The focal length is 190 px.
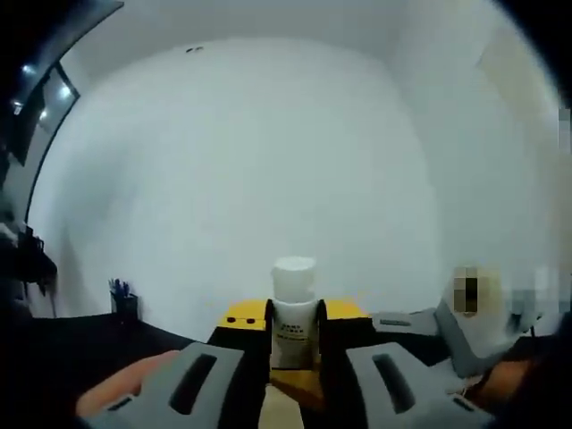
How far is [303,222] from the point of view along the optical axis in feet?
1.753

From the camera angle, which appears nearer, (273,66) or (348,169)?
(348,169)

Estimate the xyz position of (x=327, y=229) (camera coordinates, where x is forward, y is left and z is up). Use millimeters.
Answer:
(535, -108, -42)

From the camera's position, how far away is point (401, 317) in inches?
4.71

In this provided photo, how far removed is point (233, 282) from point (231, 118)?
57.8cm

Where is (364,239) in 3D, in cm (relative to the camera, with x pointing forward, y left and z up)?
(53.6, -22.3, -7.3)

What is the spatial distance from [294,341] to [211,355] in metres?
0.073

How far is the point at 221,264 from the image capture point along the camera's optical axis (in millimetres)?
487

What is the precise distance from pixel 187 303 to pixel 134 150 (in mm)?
659

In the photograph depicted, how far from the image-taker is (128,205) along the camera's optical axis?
507mm

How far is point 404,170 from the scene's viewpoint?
0.624 m

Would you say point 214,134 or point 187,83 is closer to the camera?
point 214,134

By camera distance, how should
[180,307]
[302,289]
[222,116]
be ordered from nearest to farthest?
1. [302,289]
2. [180,307]
3. [222,116]

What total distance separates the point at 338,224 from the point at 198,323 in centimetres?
50.4

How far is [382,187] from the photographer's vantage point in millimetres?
591

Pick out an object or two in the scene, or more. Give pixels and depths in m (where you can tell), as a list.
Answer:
- white cosmetic bottle (294,307): 0.102 m
- small dark pen holder (121,301)
- plain white wall (268,160): 0.584 m

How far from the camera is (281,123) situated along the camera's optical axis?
0.632 m

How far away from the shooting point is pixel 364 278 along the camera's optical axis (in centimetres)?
50.4
